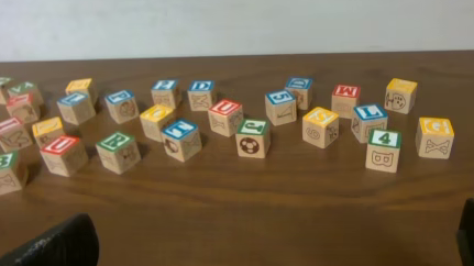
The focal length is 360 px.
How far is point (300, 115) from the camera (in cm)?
44.9
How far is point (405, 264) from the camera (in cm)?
26.6
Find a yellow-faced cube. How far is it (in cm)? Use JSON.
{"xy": [400, 92], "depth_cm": 43.0}
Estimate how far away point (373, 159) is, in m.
0.35
